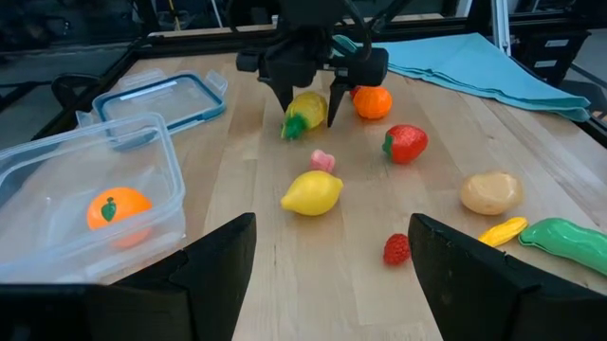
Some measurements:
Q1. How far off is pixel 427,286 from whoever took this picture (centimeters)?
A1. ~9.1 cm

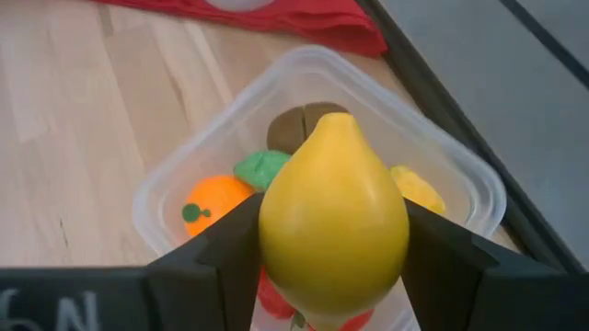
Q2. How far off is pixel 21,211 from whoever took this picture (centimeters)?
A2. ~24.2 cm

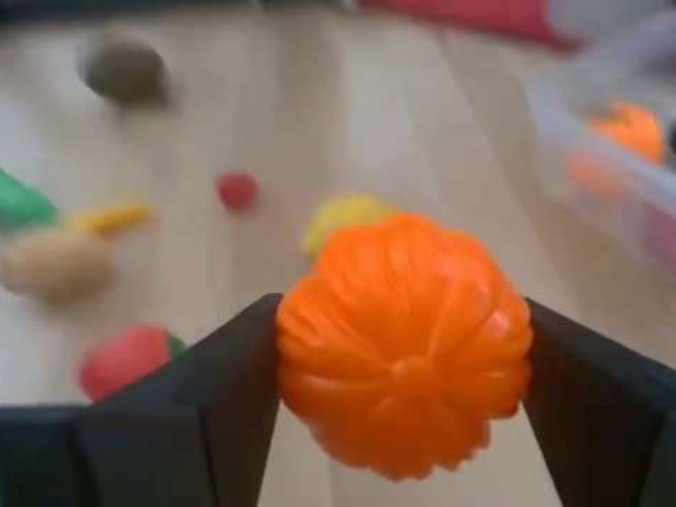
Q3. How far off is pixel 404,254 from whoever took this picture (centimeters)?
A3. ~8.4 cm

